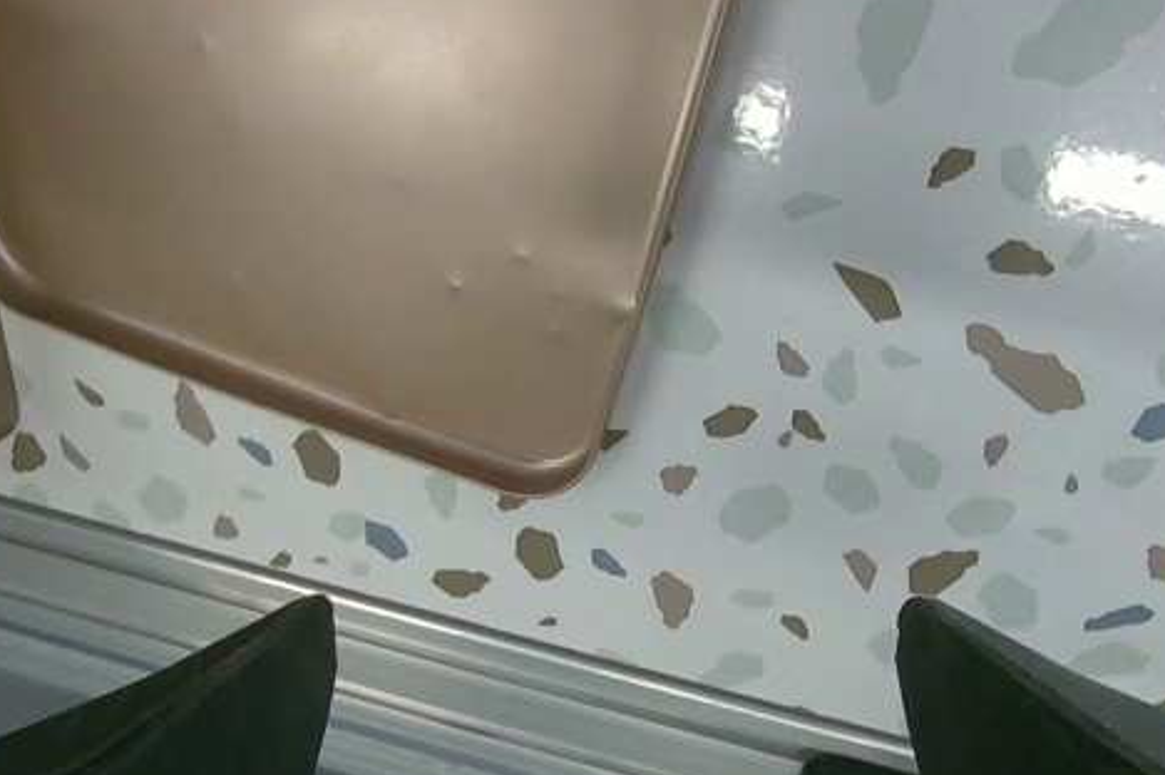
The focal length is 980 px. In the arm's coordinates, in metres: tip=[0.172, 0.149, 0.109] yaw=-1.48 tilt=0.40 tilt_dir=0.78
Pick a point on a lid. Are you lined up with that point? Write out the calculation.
Lid: at (331, 155)
Going straight down, the gripper lands at: (732, 351)
Error right in the picture ≈ -0.098 m
Error up in the picture ≈ 0.042 m
Picture right, in the arm's axes = (cos(yaw), sin(yaw)) = (cos(-1.48), sin(-1.48)) = (0.091, -0.996)
Picture up, in the arm's axes = (-sin(yaw), cos(yaw)) = (0.996, 0.091)
Move = error right * picture right + error up * picture up = -0.098 * (0.091, -0.996) + 0.042 * (0.996, 0.091) = (0.033, 0.101) m
Target = tip + move = (0.172, 0.149) + (0.033, 0.101) = (0.205, 0.250) m
Distance to move = sqrt(0.033^2 + 0.101^2) = 0.106 m
Lined up (within 0.02 m)? 0.106 >= 0.02, so no
